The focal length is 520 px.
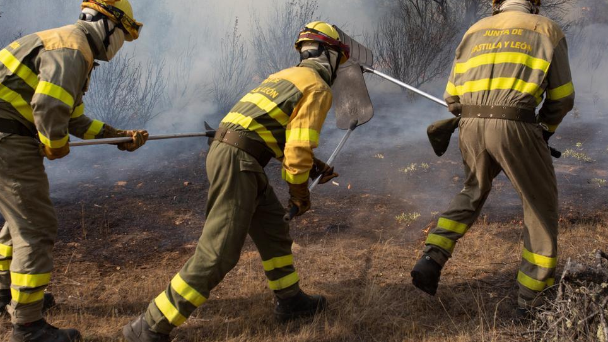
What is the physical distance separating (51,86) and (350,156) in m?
4.82

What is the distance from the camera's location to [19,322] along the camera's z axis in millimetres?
2663

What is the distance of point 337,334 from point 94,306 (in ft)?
5.03

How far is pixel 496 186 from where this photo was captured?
564 centimetres

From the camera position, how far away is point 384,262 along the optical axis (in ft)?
12.7

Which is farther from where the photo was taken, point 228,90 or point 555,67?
point 228,90

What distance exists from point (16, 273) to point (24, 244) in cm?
15

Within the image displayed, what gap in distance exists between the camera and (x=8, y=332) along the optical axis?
2920 millimetres

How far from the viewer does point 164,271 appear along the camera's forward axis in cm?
378

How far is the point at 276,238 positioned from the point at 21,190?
1.37 metres

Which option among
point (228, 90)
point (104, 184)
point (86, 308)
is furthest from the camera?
point (228, 90)

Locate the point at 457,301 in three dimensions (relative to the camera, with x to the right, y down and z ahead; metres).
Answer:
(0.95, 0.81, 3.24)

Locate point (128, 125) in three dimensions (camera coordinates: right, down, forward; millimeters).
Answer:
(-2647, -684, 7838)

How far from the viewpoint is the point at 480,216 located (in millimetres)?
4798

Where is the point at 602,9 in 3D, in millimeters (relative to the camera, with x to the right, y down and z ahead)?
(11349, -6125, 19554)

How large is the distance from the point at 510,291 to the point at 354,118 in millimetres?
1543

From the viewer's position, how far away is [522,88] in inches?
110

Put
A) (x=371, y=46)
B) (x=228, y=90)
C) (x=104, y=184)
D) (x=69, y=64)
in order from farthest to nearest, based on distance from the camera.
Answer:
(x=371, y=46) > (x=228, y=90) > (x=104, y=184) > (x=69, y=64)

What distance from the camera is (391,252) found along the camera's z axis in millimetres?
4050

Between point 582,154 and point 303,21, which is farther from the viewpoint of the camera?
point 303,21

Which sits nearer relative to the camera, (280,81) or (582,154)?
(280,81)

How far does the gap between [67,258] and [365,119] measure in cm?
247

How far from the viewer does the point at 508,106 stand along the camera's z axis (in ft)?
9.20
